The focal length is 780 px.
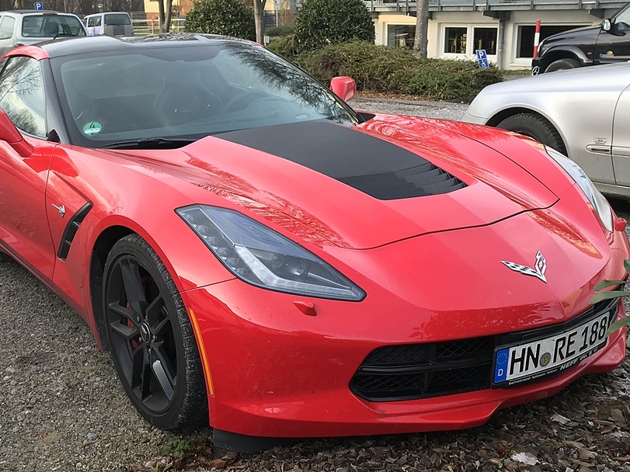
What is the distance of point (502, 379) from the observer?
247cm

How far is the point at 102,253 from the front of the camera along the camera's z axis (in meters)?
3.04

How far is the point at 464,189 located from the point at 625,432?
1.01 m

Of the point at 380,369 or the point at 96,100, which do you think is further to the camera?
the point at 96,100

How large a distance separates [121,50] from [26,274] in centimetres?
157

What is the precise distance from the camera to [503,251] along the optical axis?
2.64 m

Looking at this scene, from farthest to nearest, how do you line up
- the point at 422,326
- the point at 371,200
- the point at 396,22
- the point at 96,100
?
the point at 396,22, the point at 96,100, the point at 371,200, the point at 422,326

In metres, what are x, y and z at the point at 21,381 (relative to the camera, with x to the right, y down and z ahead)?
(-1.28, 0.64, 3.31)

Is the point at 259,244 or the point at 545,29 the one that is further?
the point at 545,29

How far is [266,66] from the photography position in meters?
4.23

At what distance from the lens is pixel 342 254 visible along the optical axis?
8.21 feet

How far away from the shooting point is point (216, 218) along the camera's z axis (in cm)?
262

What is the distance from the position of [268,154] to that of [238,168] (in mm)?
190

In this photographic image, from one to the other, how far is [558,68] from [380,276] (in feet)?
34.7

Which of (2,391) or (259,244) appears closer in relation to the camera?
(259,244)

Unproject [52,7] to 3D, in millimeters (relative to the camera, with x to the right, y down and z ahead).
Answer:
(-20175, -17574, 59521)

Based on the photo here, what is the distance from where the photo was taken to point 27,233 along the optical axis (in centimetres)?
368

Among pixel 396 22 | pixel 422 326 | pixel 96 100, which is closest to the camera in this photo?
pixel 422 326

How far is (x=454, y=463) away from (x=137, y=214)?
1.35 meters

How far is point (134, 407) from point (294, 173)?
1.12m

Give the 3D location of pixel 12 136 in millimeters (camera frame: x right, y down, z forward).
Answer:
(-1384, -458, 3513)

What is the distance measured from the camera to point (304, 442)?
8.52 feet

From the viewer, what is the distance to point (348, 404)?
7.83 ft
